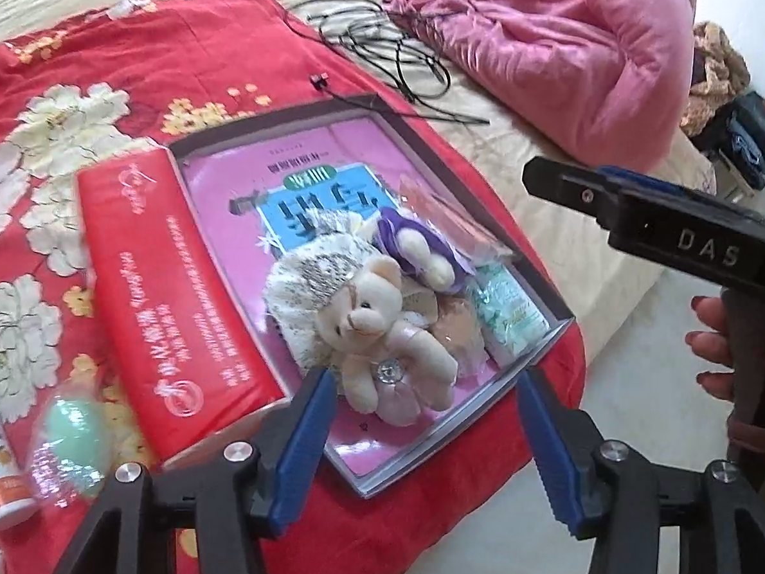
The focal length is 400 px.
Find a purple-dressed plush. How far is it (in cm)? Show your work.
Location: (389, 227)
Edge pixels: (377, 223), (463, 284)
Size in pixels = sqrt((463 - 377)**2 + (284 - 223)**2) = 105 px
True size ~ 6.6 cm
Distance = focal length * true size / size in pixels = 400 * 6.6 / 105 = 25.1 cm
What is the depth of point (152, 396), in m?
0.13
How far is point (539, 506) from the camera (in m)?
0.73
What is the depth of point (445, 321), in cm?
25.7
